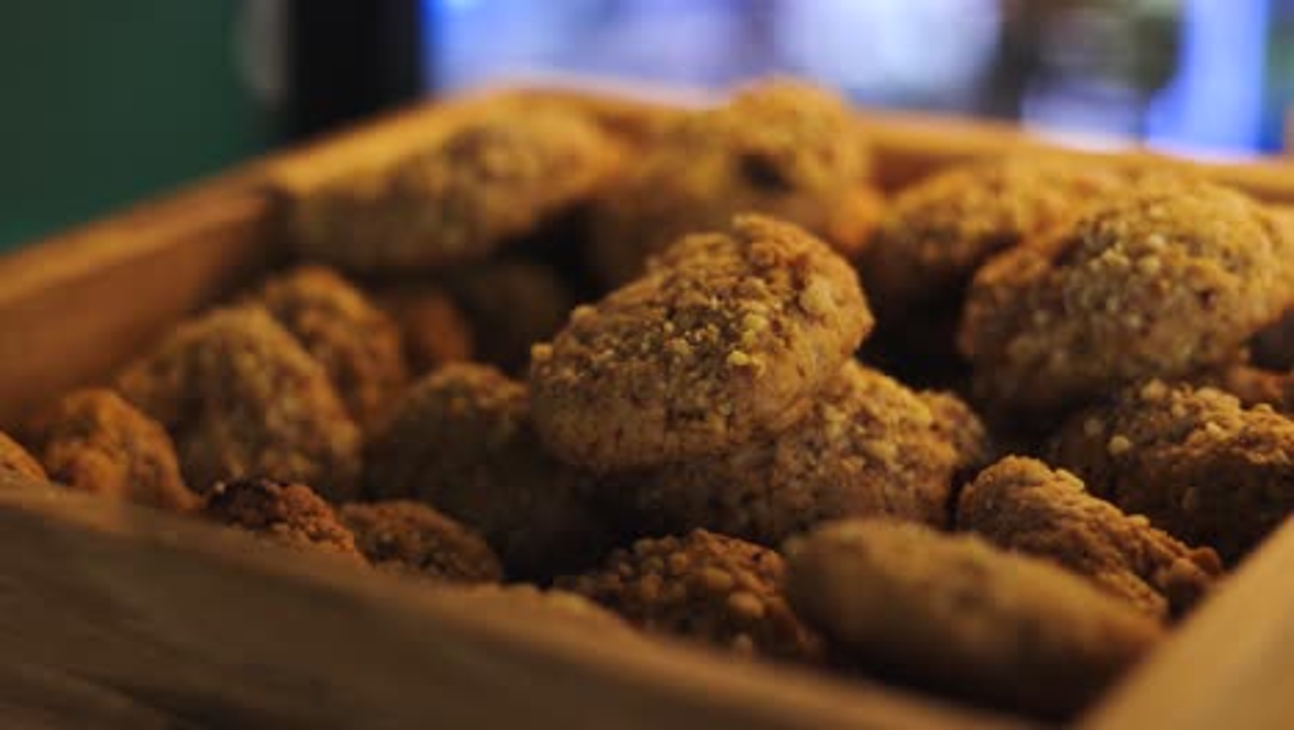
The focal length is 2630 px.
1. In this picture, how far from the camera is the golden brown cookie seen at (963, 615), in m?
0.437m
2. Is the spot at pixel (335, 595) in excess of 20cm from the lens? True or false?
True
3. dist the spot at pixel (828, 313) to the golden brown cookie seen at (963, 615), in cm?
12.8cm
